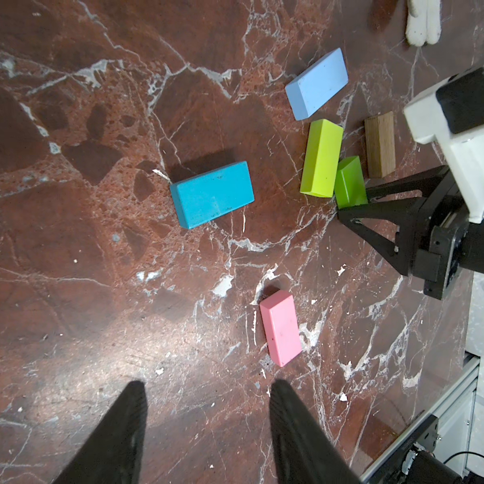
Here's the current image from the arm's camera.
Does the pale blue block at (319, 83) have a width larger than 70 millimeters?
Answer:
No.
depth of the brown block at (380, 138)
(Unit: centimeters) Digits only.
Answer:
28.4
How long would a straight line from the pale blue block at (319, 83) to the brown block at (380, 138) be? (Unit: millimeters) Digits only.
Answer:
107
